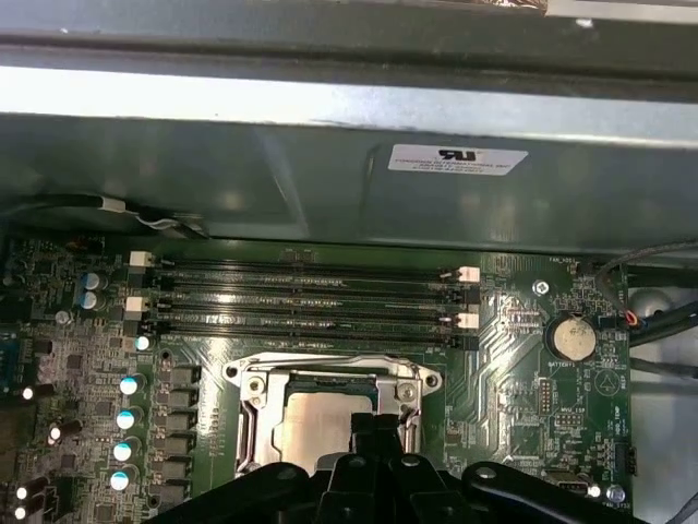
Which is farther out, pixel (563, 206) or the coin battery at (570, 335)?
the coin battery at (570, 335)
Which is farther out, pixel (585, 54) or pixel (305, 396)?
pixel (305, 396)
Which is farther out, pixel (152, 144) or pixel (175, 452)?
pixel (175, 452)
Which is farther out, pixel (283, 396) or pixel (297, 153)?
pixel (283, 396)
